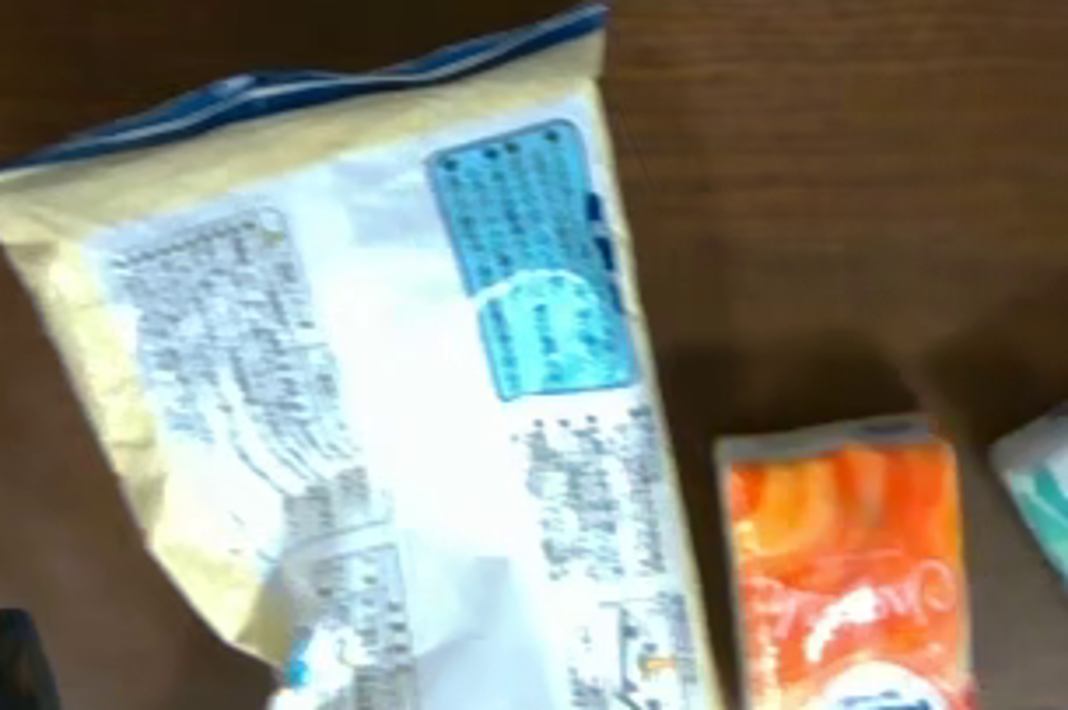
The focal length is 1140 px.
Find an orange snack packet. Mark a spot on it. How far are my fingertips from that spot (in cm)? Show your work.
Where the fingertips would meet: pixel (614, 667), depth ≈ 9.5 cm
Orange snack packet: pixel (842, 494), depth ≈ 25.2 cm
Forward = object depth - fingertip depth = 25.2 - 9.5 = 15.7 cm
Right of the fingertips ≈ 4.9 cm
Down from the fingertips ≈ 1.7 cm
Total distance = √(forward² + right² + down²) = √(15.7² + 4.9² + 1.7²) = 16.5 cm
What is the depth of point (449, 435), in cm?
25.1
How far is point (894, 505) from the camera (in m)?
0.25
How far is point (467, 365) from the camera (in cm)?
24.7
